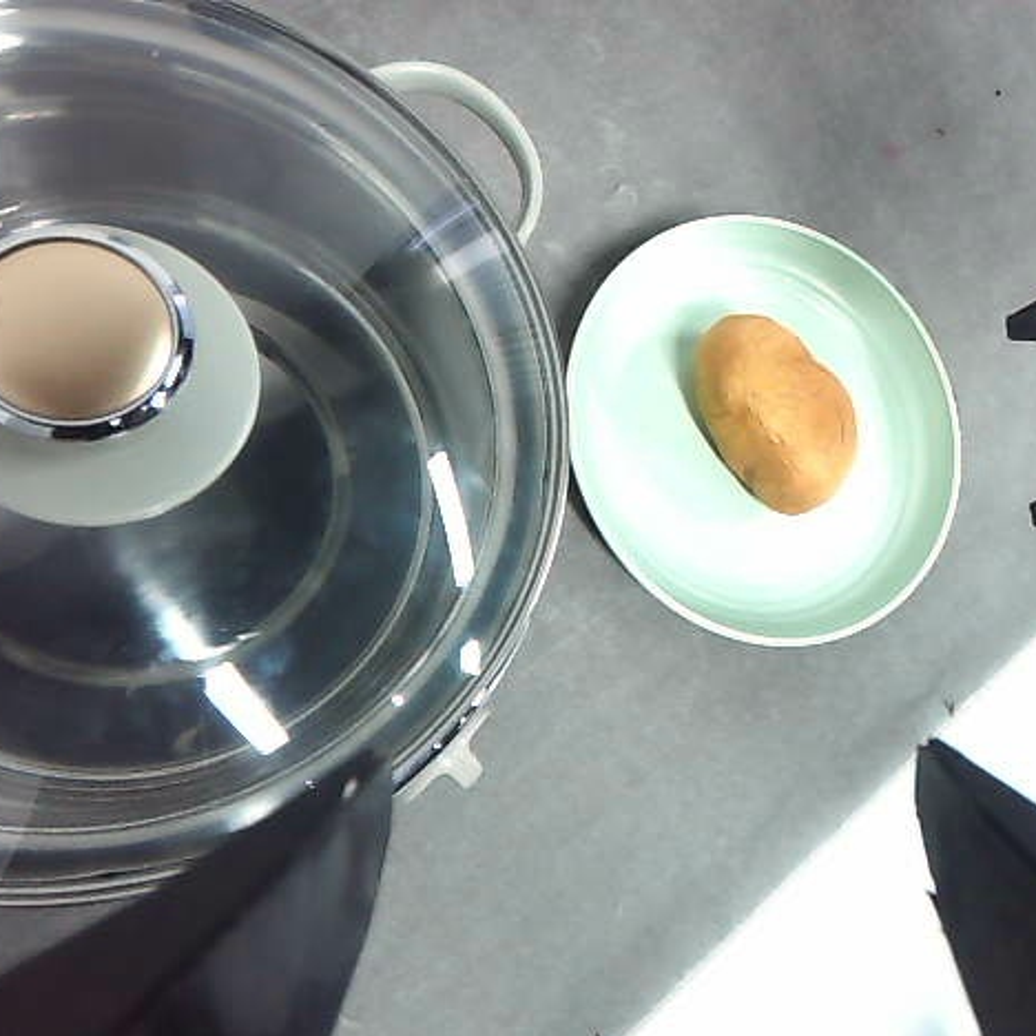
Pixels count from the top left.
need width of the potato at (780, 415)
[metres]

Around 0.060 m, I'd say.

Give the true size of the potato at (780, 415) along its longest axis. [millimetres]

90 mm end to end.

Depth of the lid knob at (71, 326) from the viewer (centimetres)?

It's 20.7 cm away.

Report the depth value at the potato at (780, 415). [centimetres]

About 43.7 cm from the camera.

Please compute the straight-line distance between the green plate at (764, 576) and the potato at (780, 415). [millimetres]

approx 82 mm

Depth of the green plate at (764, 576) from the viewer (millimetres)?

Close to 476 mm.

